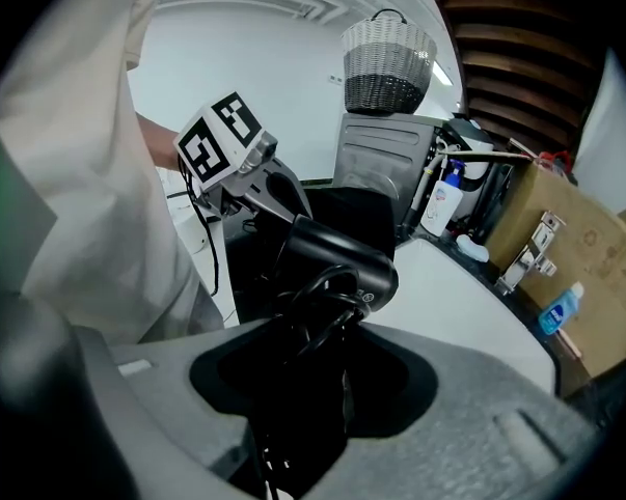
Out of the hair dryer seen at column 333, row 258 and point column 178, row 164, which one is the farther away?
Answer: Probably point column 178, row 164.
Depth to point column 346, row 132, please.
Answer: 690mm from the camera.
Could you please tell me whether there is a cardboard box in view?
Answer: Yes, there is.
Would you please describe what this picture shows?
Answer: A wide-angle view from a gripper shows a black hair dryer with its cord, a person in light clothing beside another device with black-and-white markers, and a woven basket, bottles and a cardboard box in the background.
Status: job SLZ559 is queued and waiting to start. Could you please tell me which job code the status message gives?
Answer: SLZ559
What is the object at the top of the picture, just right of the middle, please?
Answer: A woven basket
